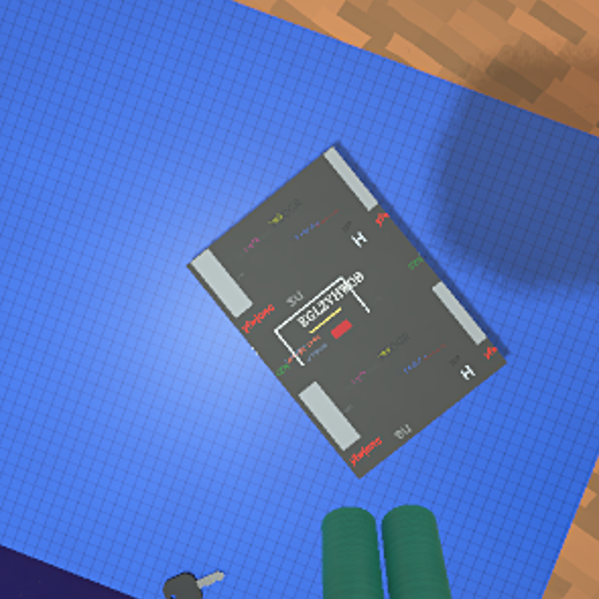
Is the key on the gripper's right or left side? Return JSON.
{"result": "left"}
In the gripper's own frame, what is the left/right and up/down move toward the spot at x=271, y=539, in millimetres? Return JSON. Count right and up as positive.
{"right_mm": -42, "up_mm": -274}
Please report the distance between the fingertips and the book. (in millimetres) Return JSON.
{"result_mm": 271}
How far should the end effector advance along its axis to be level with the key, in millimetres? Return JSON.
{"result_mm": 171}
